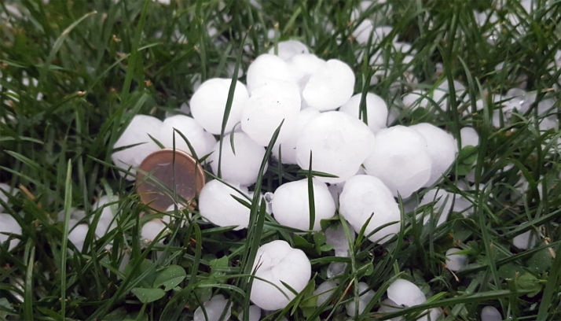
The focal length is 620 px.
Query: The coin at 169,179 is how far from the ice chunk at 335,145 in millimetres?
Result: 60
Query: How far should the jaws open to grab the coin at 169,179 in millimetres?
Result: 23
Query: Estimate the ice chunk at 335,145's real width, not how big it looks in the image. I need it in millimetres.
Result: 25
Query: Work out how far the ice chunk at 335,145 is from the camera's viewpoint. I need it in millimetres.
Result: 194
